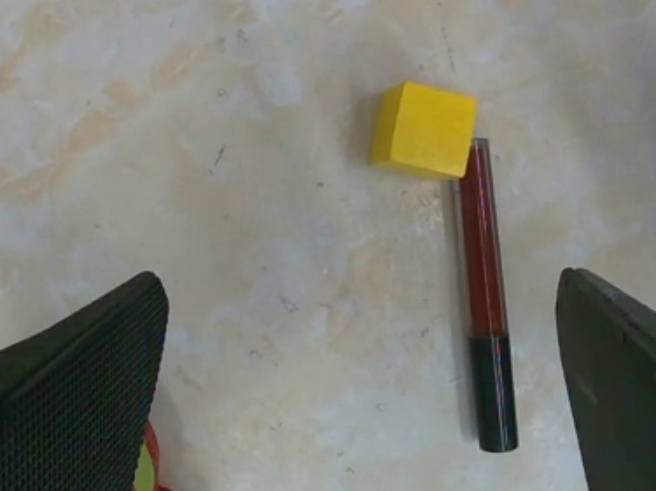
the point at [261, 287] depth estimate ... 24.6 centimeters
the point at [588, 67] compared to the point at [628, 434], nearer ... the point at [628, 434]
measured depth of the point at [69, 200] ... 23.4 centimeters
